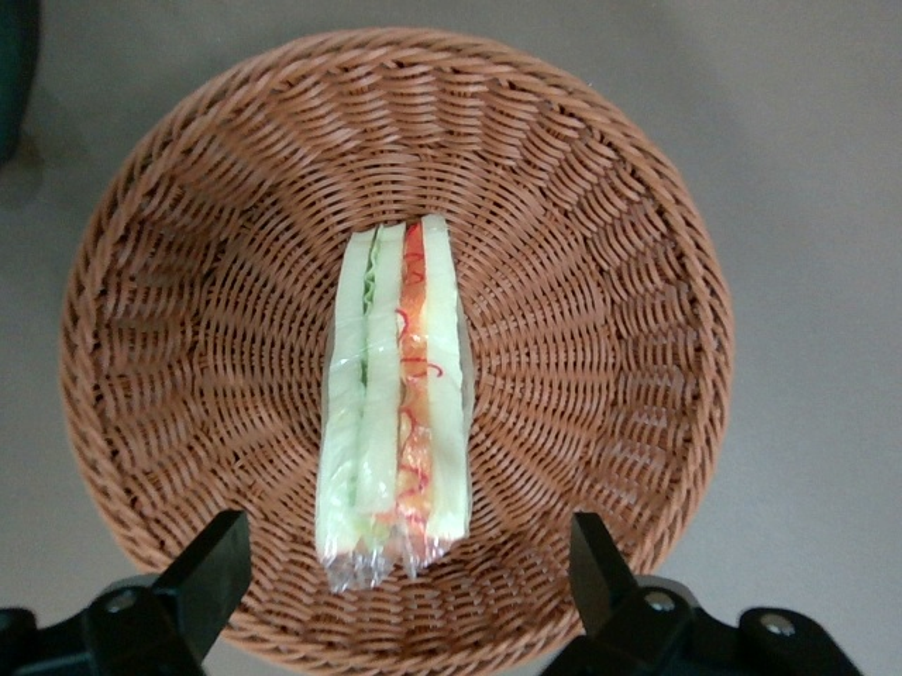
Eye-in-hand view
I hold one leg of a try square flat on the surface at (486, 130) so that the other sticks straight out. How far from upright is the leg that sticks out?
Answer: Approximately 61 deg
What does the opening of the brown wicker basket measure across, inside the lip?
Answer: Approximately 10.7 in
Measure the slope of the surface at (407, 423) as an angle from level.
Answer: Approximately 44 deg
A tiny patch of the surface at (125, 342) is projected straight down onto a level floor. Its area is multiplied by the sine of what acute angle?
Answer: Approximately 31 deg
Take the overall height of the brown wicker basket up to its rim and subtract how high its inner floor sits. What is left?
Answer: Approximately 1.8 in
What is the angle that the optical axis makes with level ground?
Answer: Approximately 83 deg
